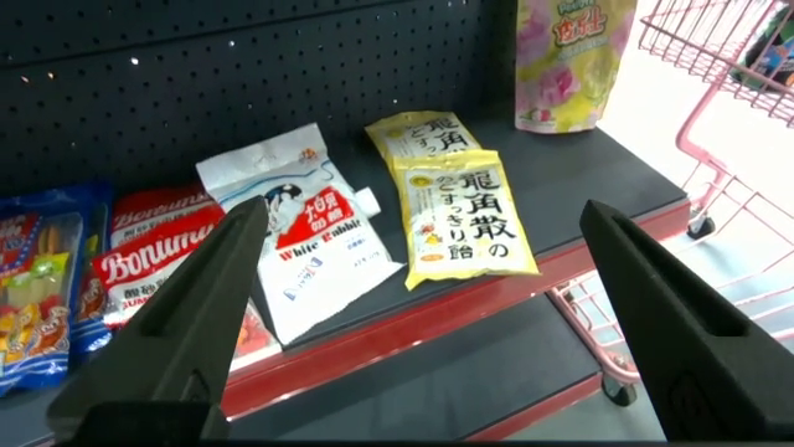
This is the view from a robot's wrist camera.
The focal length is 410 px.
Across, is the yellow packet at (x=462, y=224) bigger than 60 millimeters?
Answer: yes
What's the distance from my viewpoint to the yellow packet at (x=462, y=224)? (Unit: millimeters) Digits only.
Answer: 435
